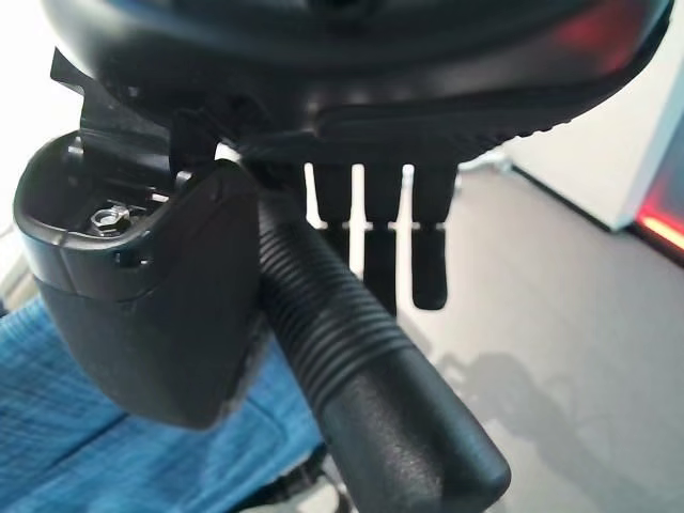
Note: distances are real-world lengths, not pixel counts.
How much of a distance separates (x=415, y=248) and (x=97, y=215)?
0.352 ft

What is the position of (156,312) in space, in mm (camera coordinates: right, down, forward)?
(-34, 9, 60)

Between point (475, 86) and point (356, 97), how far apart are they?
0.064ft

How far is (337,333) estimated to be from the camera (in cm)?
7.2

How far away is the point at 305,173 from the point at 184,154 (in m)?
0.06

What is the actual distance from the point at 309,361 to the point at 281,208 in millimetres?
46

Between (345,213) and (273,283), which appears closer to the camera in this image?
(273,283)

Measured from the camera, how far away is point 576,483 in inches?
18.49

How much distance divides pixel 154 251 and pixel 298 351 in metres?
0.04

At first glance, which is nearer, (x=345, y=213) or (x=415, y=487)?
(x=415, y=487)

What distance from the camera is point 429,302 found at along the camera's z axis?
13.3 centimetres

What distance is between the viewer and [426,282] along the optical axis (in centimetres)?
13.3

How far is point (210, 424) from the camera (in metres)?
0.09

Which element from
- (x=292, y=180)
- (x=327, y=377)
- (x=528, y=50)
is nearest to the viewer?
(x=528, y=50)

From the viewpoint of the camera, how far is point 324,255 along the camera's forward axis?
0.09 metres

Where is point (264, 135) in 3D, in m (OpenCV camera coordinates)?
(-0.015, -0.025, 0.062)

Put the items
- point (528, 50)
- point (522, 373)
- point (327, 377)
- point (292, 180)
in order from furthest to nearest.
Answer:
point (522, 373) → point (292, 180) → point (327, 377) → point (528, 50)

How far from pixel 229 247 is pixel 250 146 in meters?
0.02

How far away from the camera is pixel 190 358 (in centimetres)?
7.2

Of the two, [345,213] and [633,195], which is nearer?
[345,213]

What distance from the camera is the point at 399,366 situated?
0.07m

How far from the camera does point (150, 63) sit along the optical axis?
4.5cm

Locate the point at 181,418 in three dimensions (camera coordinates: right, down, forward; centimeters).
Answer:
(-3.9, 3.7, 7.9)
